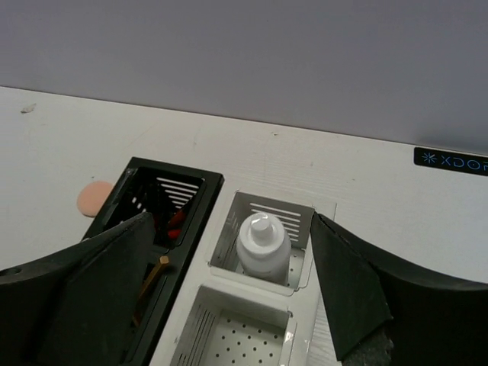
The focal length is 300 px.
**Dragging the dark sticker at x=450, y=160 to the left in the image: toward the centre or away from the centre?
(A) away from the centre (B) toward the centre**
B

**A stop to keep the peach puff at x=95, y=197 from being dragged toward the gripper should go on which side of the peach puff at x=95, y=197, right or left, in the camera's view?
(A) left (B) right**
B

**Is the dark sticker at x=450, y=160 the wrong answer to 'which is more to the left in this image, the dark sticker at x=450, y=160 or the tan stick at x=156, y=268?'
(A) no (B) yes**
B

**For a person standing where the camera is and facing the same way, which hand, left or right, is farther from the tan stick at x=156, y=268?
(A) right (B) left**
A

**If the photo were rotated 90 degrees clockwise, would the peach puff at x=95, y=197 appear below or above the white tube at x=263, y=244?
(A) above (B) below**
A

**Which has less clearance from the photo's bottom edge, the dark sticker at x=450, y=160 or the white tube at x=263, y=244?
(A) the dark sticker (B) the white tube**
B

